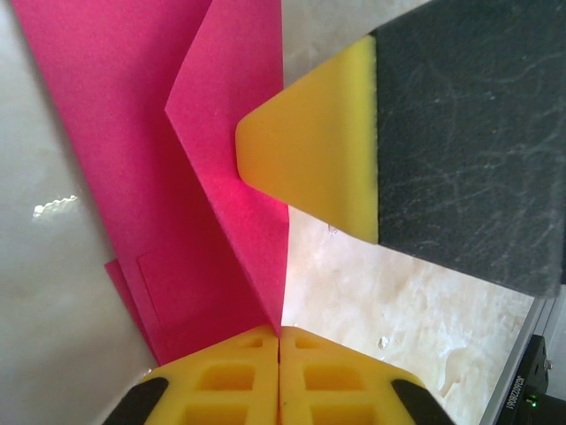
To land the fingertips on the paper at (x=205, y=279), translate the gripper 2.3 centimeters to the left, 0.8 centimeters up and 1.7 centimeters forward.
